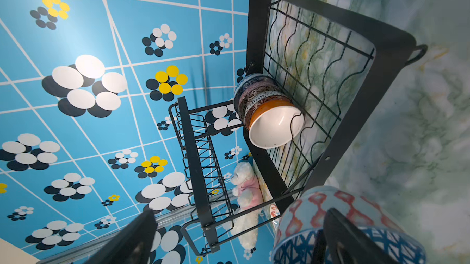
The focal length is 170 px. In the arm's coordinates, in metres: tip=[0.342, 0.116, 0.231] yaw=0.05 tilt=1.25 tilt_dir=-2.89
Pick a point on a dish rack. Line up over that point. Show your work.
Dish rack: at (290, 18)
Going straight down, the gripper lands: right of the picture
Gap right in the picture ≈ -0.285 m
Gap up in the picture ≈ 0.039 m
Picture right, in the arm's axes = (cos(yaw), sin(yaw)) = (cos(0.05), sin(0.05)) = (0.999, 0.050)
Picture up, in the arm's axes = (-sin(yaw), cos(yaw)) = (-0.050, 0.999)
Move = gap right · picture right + gap up · picture up = -0.285 · (0.999, 0.050) + 0.039 · (-0.050, 0.999) = (-0.287, 0.025) m
Goal = tip + move = (0.342, 0.116) + (-0.287, 0.025) = (0.055, 0.141) m
Length of the move = √((-0.287)² + 0.025²) = 0.288 m
Lined up already (within 0.02 m)? 0.288 ≥ 0.02, so no
